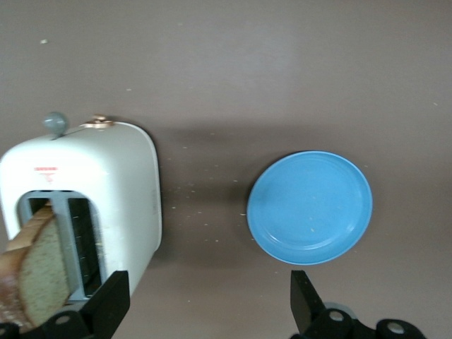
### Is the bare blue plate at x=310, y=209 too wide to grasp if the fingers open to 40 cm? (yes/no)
no

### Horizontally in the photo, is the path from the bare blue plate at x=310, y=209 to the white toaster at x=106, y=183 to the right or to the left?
left

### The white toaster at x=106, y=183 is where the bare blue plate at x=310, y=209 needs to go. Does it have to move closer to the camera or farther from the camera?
closer

